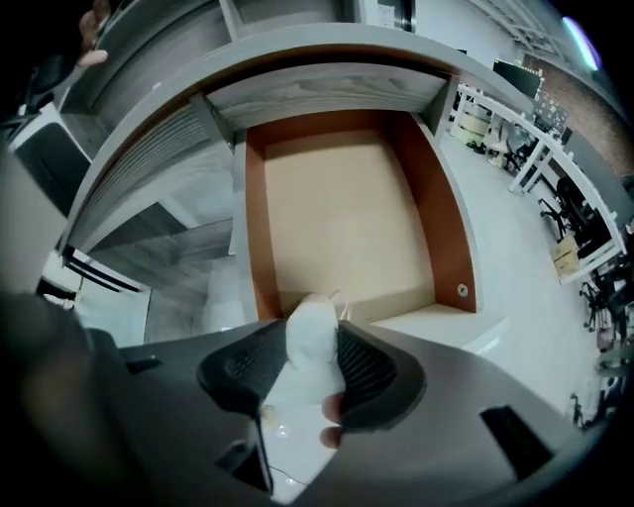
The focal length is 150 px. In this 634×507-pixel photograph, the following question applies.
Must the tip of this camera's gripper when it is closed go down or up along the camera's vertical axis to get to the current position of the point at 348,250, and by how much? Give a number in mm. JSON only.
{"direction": "up", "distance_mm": 53}

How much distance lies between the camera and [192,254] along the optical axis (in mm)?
549

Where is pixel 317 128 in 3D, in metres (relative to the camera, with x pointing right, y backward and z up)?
(0.001, -0.165, 0.162)

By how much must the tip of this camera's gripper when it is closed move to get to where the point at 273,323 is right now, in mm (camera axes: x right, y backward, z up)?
(-21, 17, 5)

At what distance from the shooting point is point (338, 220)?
0.157m

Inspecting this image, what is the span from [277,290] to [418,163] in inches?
8.13

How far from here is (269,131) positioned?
0.506ft

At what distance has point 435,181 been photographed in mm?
117

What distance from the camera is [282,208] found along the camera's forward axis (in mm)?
162

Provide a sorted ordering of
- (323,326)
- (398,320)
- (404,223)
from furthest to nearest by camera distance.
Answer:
1. (404,223)
2. (398,320)
3. (323,326)

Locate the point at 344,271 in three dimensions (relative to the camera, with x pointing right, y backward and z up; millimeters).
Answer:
(28, -149, -22)

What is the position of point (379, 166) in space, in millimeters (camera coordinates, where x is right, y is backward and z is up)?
(79, -165, 105)

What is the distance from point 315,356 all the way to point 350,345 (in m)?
0.029

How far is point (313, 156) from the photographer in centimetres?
17.1

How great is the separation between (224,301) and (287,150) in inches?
19.96

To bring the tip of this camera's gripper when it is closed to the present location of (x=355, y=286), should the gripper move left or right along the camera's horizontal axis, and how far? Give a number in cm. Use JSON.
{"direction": "right", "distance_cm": 4.6}

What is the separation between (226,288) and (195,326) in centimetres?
19.2

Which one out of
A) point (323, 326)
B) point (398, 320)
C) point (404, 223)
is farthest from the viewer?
point (404, 223)

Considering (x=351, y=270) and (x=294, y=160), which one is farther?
(x=294, y=160)

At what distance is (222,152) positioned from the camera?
113 mm

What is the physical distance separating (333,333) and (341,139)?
224 millimetres

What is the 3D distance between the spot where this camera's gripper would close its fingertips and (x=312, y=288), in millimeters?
43

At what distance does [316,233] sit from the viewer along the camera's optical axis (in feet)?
0.512

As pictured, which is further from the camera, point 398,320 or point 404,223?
point 404,223

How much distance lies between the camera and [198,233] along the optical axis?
1.863ft

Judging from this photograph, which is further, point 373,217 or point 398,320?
point 373,217

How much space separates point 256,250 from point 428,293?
183mm
